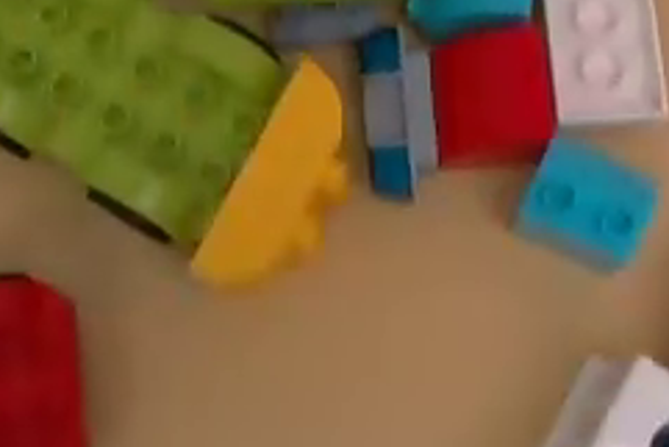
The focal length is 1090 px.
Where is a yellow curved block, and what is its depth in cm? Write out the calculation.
Location: (295, 173)
Edge pixels: (238, 284), (338, 95)
Apparent size = sqrt((338 - 238)**2 + (284 - 95)**2) = 214 px
True size ~ 5.6 cm
Distance from the camera = focal length * true size / apparent size = 1090 * 5.6 / 214 = 28.5 cm
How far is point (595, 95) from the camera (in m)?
0.310
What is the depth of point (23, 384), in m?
0.282
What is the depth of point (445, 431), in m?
0.300
